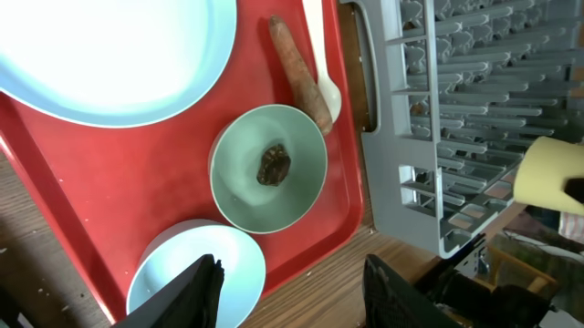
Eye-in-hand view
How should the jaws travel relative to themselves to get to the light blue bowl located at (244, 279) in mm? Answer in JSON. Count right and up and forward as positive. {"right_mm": -48, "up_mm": -162, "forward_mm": 145}
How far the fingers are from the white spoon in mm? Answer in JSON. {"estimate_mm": 261}
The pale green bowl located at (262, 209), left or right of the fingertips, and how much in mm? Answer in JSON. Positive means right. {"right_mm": -32}
